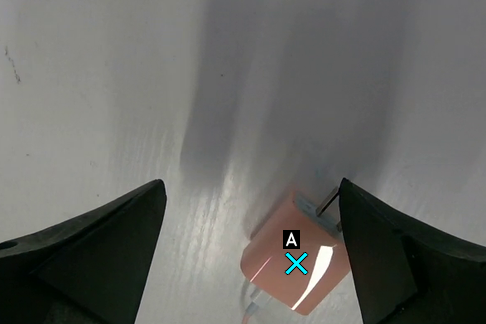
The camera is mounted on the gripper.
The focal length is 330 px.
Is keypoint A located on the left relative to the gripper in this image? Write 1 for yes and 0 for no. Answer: 0
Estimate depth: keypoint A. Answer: Looks like 145 mm.
